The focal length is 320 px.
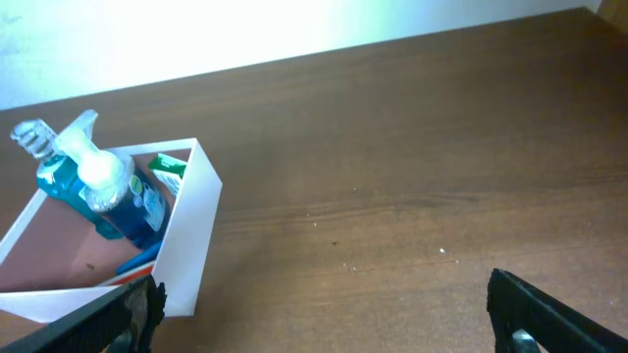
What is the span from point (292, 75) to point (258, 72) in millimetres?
81

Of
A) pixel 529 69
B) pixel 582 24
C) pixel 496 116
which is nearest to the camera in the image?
pixel 496 116

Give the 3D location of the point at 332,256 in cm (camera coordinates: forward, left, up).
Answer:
(37.3, -2.5, -9.5)

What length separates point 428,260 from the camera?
0.352 m

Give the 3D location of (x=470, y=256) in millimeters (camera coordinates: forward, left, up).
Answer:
(347, -175, -89)

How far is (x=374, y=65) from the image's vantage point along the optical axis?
0.618 metres

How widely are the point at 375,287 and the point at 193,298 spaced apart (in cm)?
20.3

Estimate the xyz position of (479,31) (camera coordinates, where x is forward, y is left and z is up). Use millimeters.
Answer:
(639, -340, 291)

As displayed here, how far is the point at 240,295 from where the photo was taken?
35.9 cm

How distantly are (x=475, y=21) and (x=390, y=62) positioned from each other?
8.36 inches

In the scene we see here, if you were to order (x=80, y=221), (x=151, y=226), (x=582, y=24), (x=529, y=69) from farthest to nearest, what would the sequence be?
(x=582, y=24)
(x=529, y=69)
(x=80, y=221)
(x=151, y=226)

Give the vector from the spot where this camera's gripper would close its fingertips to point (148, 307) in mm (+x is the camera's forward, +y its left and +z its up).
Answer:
(-6, 45, -2)

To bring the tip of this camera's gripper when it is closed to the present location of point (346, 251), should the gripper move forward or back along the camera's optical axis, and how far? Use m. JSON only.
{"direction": "forward", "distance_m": 0.279}

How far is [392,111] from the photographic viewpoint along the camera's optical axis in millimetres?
522

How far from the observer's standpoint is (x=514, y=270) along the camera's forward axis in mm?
331

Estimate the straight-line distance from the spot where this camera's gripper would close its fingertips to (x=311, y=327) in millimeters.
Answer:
261

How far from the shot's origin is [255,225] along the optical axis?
41.7 cm

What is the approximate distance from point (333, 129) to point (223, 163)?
183 mm

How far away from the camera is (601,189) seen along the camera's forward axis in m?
0.374

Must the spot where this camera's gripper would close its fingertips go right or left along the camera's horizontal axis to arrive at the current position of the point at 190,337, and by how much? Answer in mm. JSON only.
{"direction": "left", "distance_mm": 128}

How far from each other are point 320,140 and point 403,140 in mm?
127

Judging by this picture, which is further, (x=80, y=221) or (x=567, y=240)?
(x=80, y=221)

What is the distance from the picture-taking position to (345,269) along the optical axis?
360 millimetres

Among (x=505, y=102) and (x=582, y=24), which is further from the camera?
(x=582, y=24)

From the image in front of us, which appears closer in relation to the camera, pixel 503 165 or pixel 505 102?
pixel 503 165

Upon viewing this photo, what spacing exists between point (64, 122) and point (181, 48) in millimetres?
290

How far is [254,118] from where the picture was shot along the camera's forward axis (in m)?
0.567
